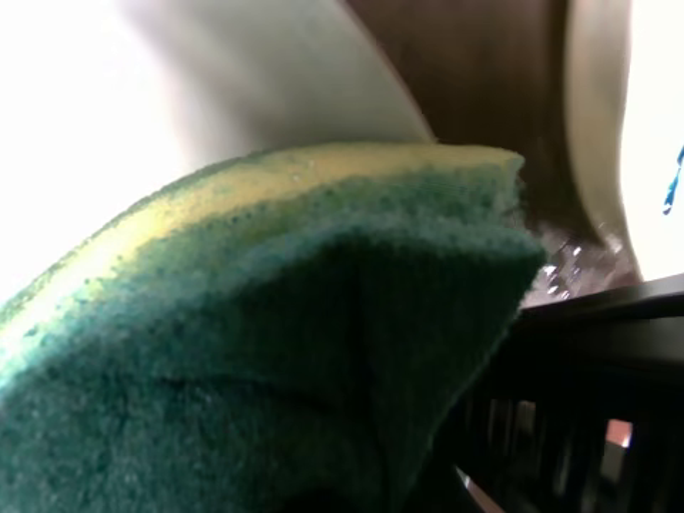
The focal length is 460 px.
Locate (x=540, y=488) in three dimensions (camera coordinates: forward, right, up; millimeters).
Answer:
(71, 32, -37)

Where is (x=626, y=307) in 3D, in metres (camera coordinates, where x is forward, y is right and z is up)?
(0.060, 0.039, -0.007)

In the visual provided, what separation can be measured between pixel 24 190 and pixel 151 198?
0.014m

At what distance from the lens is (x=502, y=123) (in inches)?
3.60

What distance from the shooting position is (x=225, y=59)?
6.4 cm

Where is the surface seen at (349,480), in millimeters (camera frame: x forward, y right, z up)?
(62, 1, -30)

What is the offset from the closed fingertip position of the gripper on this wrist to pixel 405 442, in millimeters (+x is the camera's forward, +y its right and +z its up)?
(-30, 3, 8)

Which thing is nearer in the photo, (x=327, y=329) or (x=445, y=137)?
(x=327, y=329)

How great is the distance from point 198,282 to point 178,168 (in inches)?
0.70

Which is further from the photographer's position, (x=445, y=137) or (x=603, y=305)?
(x=445, y=137)

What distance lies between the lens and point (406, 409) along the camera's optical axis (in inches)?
2.58

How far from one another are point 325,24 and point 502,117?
0.138 ft

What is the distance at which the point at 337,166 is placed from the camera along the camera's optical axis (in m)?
0.065

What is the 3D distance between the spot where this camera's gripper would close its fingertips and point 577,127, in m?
0.077

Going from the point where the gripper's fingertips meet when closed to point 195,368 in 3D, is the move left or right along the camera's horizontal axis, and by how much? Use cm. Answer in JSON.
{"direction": "left", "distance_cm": 2.5}

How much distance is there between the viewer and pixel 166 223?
6.3 cm

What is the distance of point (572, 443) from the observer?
0.214 ft

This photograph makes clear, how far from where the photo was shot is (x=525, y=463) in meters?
0.077

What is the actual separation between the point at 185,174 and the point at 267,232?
0.63 inches

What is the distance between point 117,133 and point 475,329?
55 mm

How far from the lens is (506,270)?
0.063 meters

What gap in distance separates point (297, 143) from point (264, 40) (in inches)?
0.59

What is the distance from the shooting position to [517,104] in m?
0.090

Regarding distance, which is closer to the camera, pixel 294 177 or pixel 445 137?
pixel 294 177
